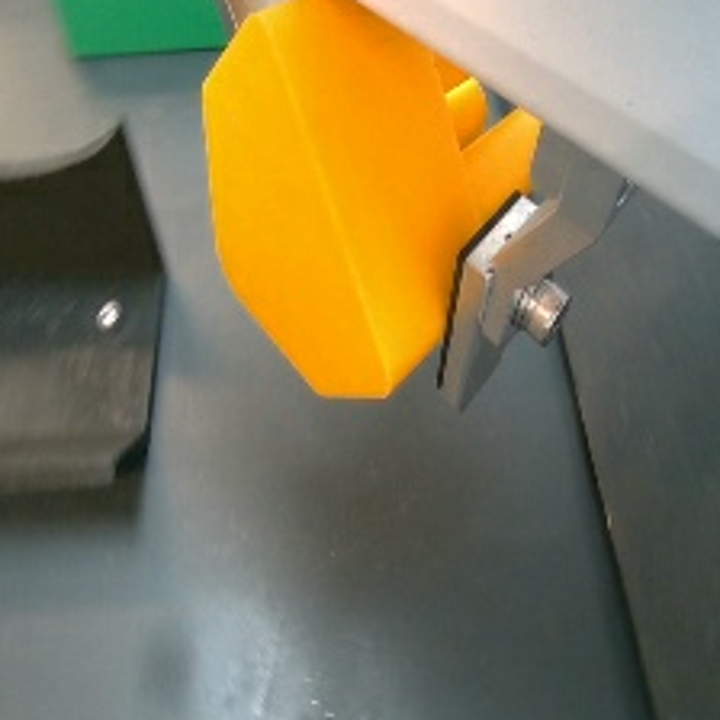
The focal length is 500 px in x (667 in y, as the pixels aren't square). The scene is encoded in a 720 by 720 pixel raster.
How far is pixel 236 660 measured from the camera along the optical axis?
194 millimetres

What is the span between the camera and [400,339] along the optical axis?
120 mm

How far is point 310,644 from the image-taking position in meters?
0.198

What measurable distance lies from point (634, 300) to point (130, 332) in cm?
24.2

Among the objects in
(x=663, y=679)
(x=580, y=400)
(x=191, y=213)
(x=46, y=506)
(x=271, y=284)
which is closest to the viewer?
(x=271, y=284)

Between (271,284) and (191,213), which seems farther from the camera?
(191,213)

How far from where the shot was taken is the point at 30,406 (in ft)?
0.735

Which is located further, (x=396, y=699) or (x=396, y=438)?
(x=396, y=438)

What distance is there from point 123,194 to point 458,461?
0.586 ft

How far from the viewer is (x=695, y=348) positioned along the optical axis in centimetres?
21.1

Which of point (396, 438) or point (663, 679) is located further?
point (396, 438)

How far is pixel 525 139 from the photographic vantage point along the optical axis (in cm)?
15.4

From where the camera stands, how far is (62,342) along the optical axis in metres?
0.239

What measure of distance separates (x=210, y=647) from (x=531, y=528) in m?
0.142

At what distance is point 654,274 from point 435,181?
0.523 feet

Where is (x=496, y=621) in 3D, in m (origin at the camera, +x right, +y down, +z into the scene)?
(0.057, 0.082, 0.206)

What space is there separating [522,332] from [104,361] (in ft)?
0.691

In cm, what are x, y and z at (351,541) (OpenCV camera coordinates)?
(-0.4, 5.9, 21.6)

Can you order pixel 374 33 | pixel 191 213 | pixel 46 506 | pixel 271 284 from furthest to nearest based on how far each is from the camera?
pixel 191 213 → pixel 46 506 → pixel 271 284 → pixel 374 33

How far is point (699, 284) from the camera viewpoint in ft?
0.712

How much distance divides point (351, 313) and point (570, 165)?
52 mm

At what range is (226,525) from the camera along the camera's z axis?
21.5cm

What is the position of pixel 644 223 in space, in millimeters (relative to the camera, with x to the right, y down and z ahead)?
(136, -49, 242)
